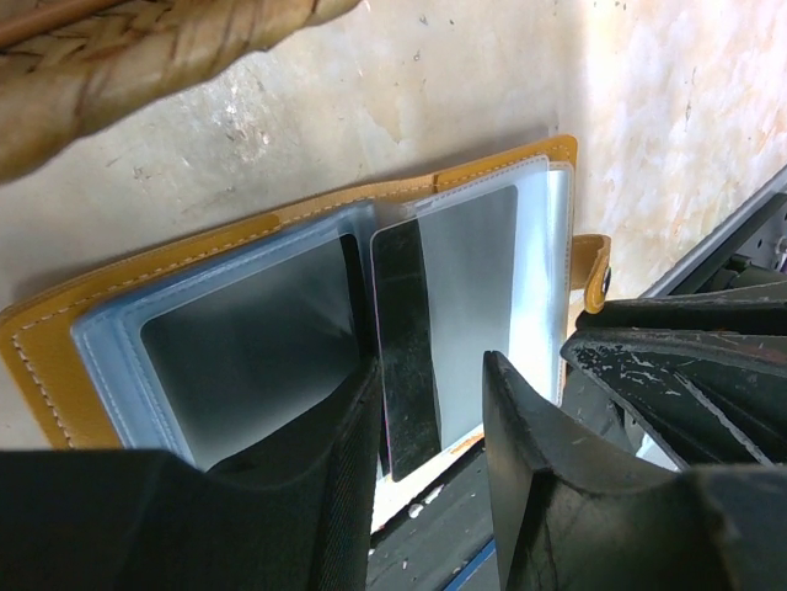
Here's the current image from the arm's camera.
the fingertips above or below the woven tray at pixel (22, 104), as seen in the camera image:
Below
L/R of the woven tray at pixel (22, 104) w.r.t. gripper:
Left
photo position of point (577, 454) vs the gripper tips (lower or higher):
Lower
